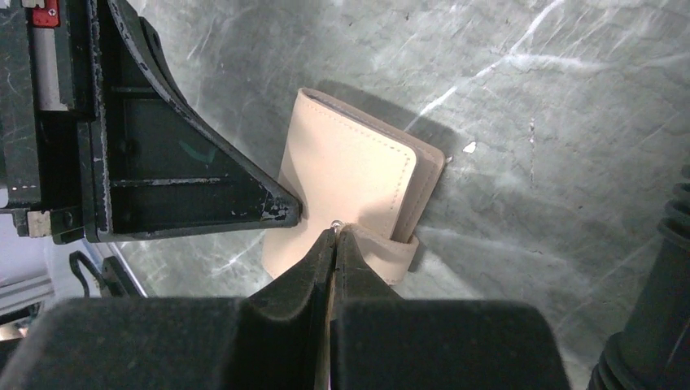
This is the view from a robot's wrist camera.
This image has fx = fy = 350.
<question>closest to cam between the spot at pixel (246,22) and the spot at pixel (94,85)?
[A] the spot at pixel (94,85)
[B] the spot at pixel (246,22)</question>
<answer>A</answer>
<question>For this image, determine the depth of the spot at pixel (417,101).
[A] 15.0 cm
[B] 35.9 cm
[C] 23.2 cm</question>
<answer>A</answer>
<question>Estimate depth: the spot at pixel (574,108).
[A] 7.0 cm
[B] 11.8 cm
[C] 19.8 cm
[D] 33.4 cm</question>
<answer>B</answer>
